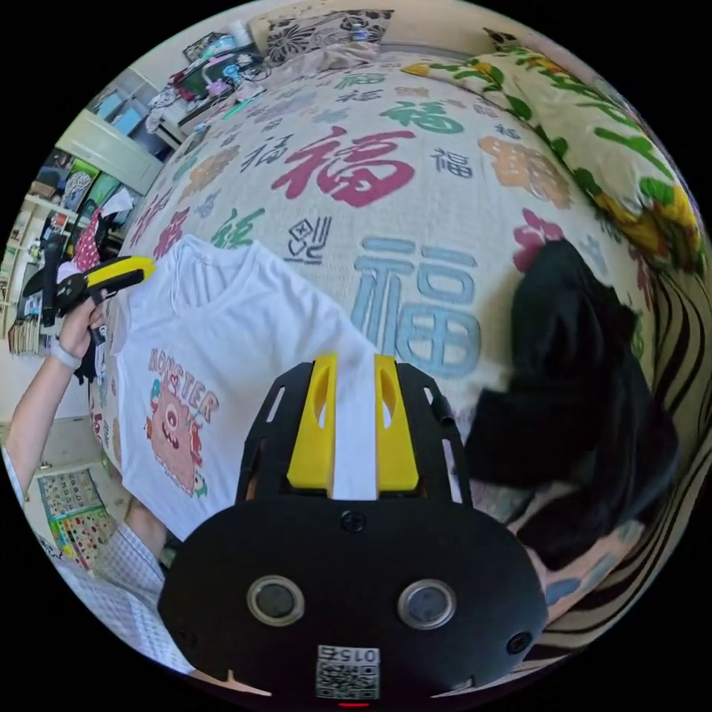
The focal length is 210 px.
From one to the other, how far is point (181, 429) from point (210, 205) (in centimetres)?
41.4

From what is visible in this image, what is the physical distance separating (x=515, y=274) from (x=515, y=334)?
0.08 m

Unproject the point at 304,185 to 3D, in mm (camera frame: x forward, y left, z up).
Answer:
(236, 71, 261)

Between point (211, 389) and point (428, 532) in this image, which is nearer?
point (428, 532)

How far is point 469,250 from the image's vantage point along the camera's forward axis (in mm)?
197

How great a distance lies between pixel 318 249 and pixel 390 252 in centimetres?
8.5

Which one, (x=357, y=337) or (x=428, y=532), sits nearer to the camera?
(x=428, y=532)

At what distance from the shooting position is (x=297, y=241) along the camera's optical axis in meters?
0.23

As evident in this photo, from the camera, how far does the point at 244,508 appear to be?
0.149 ft

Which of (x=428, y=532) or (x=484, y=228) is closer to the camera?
(x=428, y=532)

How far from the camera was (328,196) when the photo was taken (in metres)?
0.23

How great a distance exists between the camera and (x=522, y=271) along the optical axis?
0.18 m

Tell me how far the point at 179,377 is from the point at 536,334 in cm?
45.6

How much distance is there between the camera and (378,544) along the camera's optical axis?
0.130 ft

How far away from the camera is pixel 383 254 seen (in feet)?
0.70

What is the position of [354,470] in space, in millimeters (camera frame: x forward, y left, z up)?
(214, -2, -119)

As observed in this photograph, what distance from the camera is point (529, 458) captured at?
158mm

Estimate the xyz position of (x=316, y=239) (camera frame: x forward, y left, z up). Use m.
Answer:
(0.227, 0.045, 0.151)

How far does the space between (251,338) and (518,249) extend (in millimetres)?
347

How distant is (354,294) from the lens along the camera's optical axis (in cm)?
21.8

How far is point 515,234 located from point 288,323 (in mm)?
303
